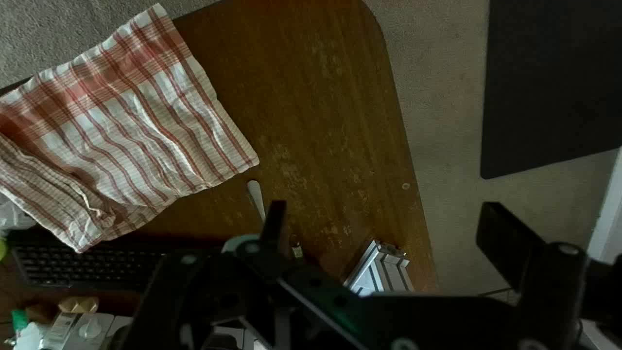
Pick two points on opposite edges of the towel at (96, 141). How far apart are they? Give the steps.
Actual span: about 29.6 cm
Edge pixels: (53, 68), (145, 224)
Apparent span = sqrt((145 - 53)^2 + (224 - 68)^2) = 181 px
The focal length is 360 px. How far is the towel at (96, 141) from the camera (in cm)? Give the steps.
Depth = focal length * actual span / apparent span = 360 * 29.6 / 181 = 58.9 cm
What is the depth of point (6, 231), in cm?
64.1
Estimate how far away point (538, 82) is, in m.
1.43
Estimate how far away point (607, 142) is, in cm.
160.7
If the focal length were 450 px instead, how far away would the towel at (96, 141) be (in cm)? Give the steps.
Depth = focal length * actual span / apparent span = 450 * 29.6 / 181 = 73.6 cm
